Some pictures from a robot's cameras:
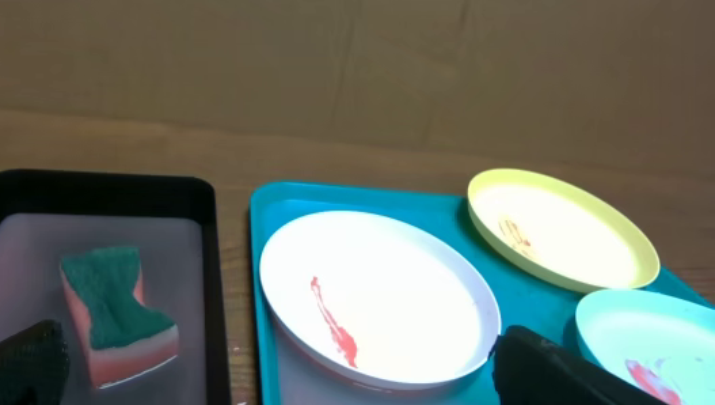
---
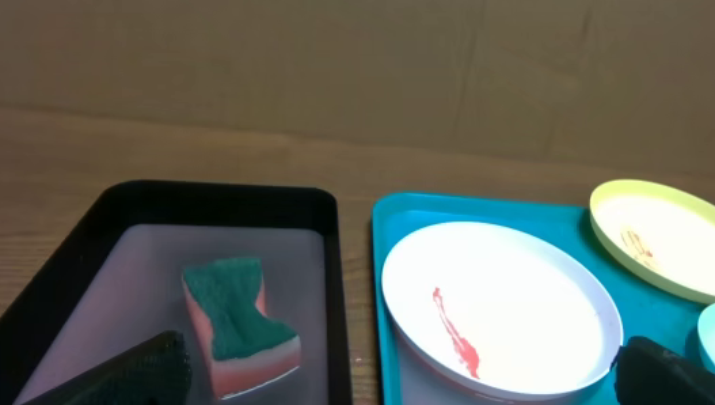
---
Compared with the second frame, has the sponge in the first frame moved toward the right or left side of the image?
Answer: left
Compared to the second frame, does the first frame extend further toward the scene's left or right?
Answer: right
